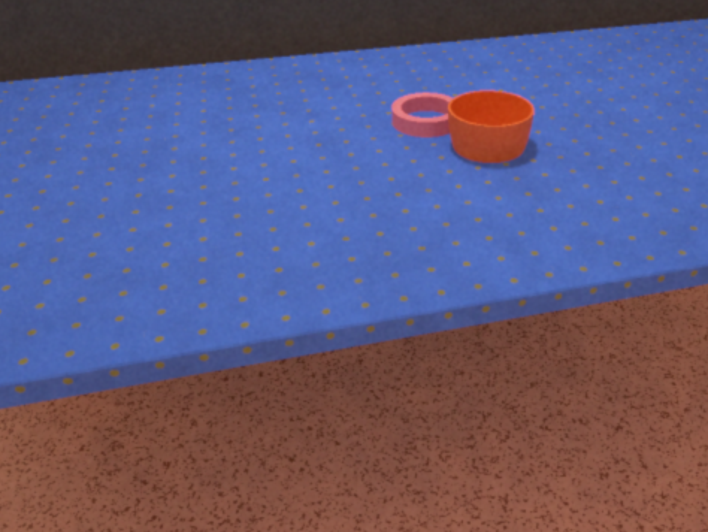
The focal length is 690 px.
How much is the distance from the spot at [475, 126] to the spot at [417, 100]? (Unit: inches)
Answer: 7.3
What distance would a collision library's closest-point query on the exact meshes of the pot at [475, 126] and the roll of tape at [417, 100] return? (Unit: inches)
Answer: 0.4
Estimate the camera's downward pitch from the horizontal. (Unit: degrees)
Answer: 37
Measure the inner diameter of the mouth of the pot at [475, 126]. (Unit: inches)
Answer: 4.3
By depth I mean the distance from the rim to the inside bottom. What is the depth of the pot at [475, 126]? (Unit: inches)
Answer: 2.2
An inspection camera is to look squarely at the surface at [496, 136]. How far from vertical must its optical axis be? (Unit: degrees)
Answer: 86
